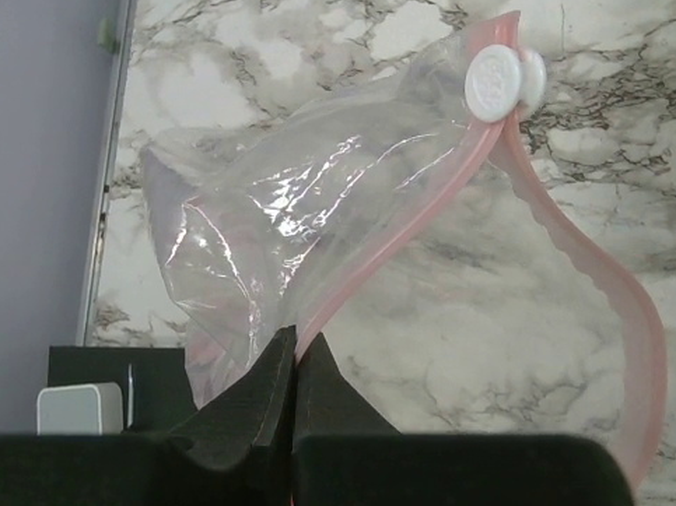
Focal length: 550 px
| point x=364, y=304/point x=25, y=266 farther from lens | Point x=25, y=266 |
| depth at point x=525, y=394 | 0.328 m |
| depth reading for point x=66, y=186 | 0.515 m |
